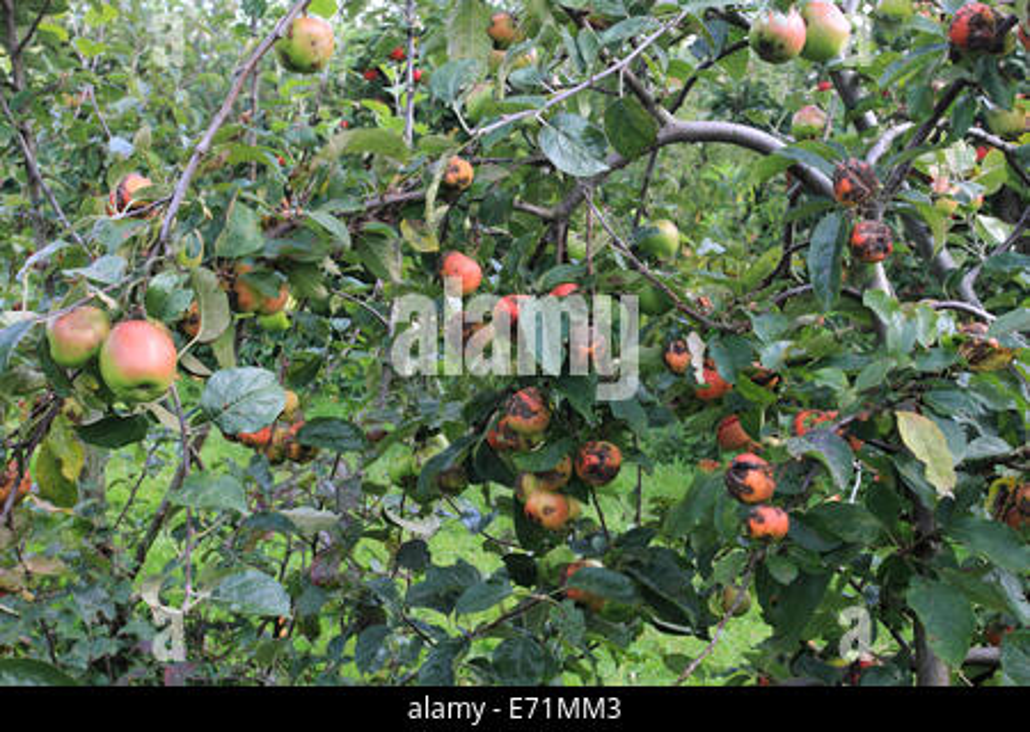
**Question:** In this image, is the cluster of apples at (550, 481) narrower than 21 centimetres? Reply YES or NO.
**Answer:** YES

**Question:** Find the true width of the fruit on branch at (138, 360).
**Answer:** approximately 6 centimetres

**Question:** What depth does the camera see the yellowing leaf at (928, 449) at?
**Answer:** approximately 116 centimetres

